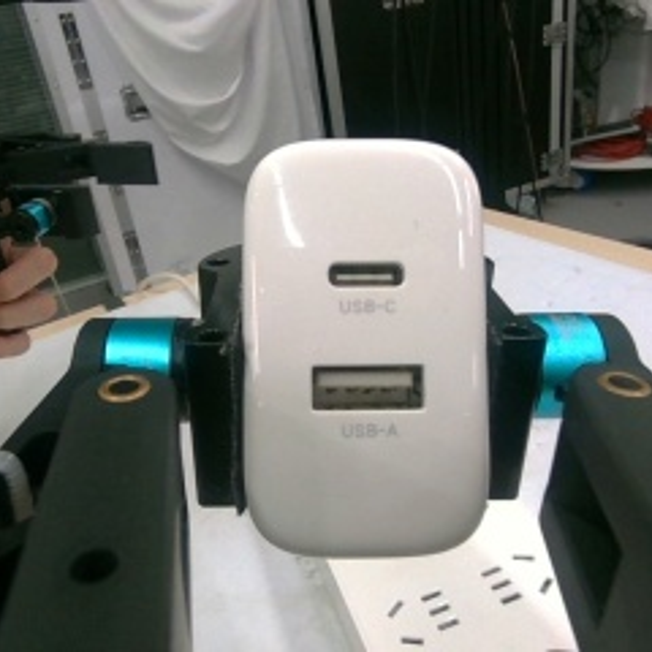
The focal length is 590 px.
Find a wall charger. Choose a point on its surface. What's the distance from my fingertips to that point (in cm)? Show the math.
Where the fingertips would meet: at (339, 359), depth ≈ 11.2 cm
Wall charger: at (362, 254), depth ≈ 8.5 cm
Ahead = object depth - fingertip depth = 8.5 - 11.2 = -2.7 cm
Right of the fingertips ≈ 0.1 cm
Down from the fingertips ≈ -1.7 cm
Distance = √(ahead² + right² + down²) = √((-2.7)² + 0.1² + (-1.7)²) = 3.2 cm
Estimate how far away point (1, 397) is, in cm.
46.8
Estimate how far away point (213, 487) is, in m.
0.09
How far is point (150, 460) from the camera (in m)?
0.06
